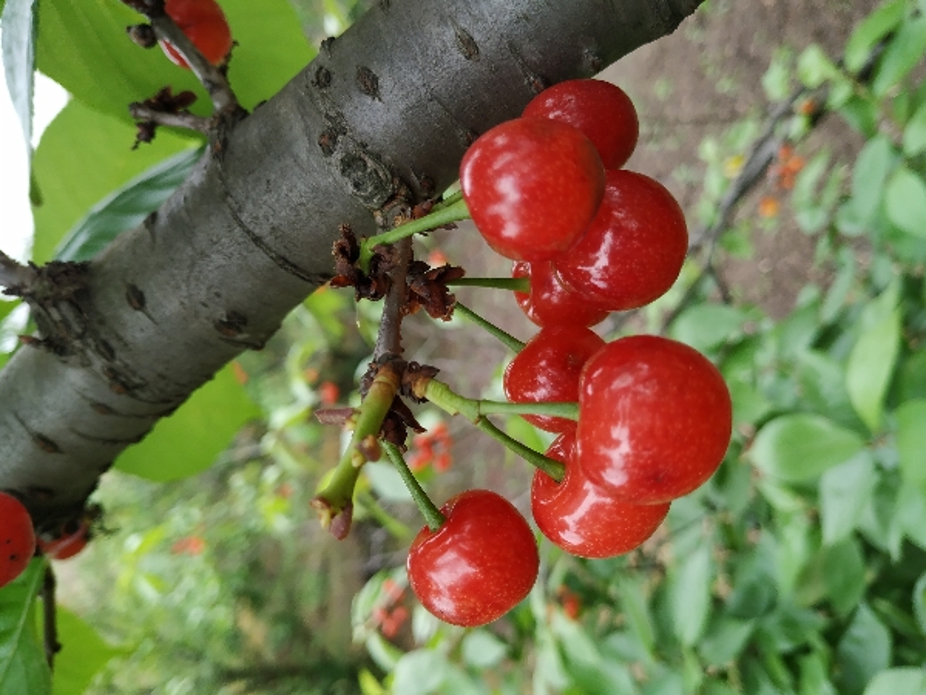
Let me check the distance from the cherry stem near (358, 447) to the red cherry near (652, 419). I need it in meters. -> 0.037m
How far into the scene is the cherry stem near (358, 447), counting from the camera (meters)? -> 0.120m
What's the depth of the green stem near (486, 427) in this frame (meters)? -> 0.133m
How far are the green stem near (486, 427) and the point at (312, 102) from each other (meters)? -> 0.068m
